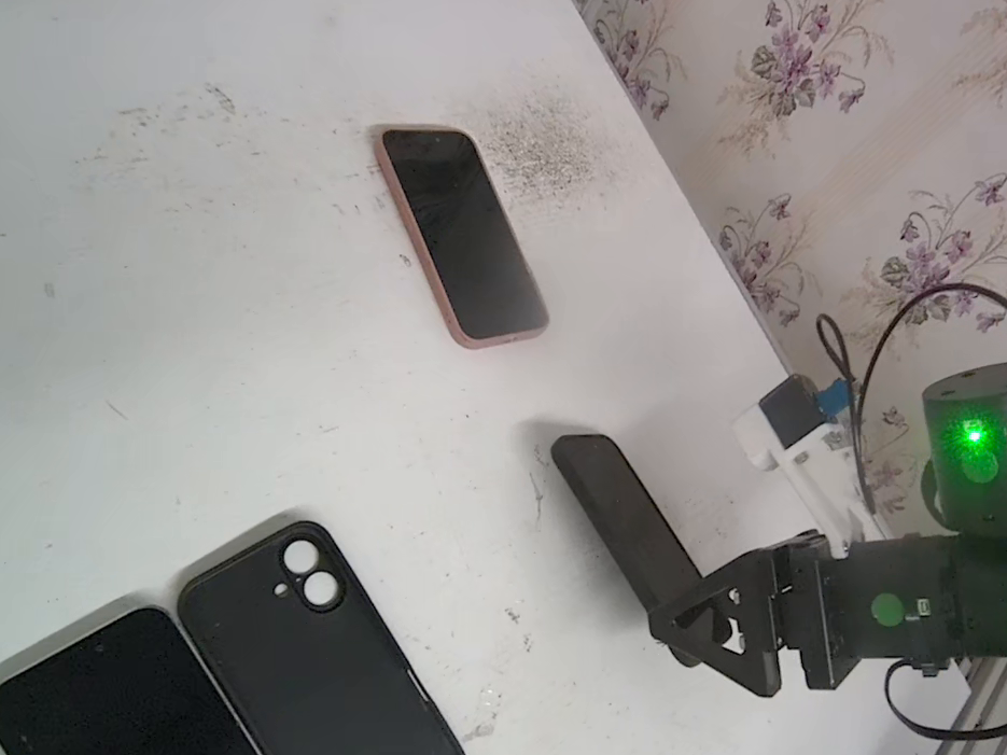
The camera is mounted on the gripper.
The phone @ [473, 264] — real length, in cm? Just the number. -> 15.2
Which one is farther, camera-wise: the phone @ [473, 264] or the black rectangle @ [113, 726]? -> phone
Say how far the phone @ [473, 264] is from the black rectangle @ [113, 726]. [cm] Just the number. -> 31.4
